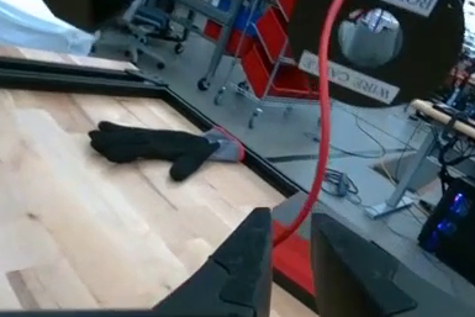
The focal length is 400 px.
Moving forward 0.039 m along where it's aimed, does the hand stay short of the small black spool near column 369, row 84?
yep
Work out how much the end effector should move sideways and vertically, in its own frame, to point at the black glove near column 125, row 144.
To line the gripper up with the black glove near column 125, row 144 in its own frame, it should move 168 mm to the left and 99 mm down.
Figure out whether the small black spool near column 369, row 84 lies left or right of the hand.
Right.
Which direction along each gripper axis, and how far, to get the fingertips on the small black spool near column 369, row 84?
Shift 39 mm to the right, 25 mm up and 77 mm forward.
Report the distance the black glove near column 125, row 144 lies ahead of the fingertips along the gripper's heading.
362 mm.
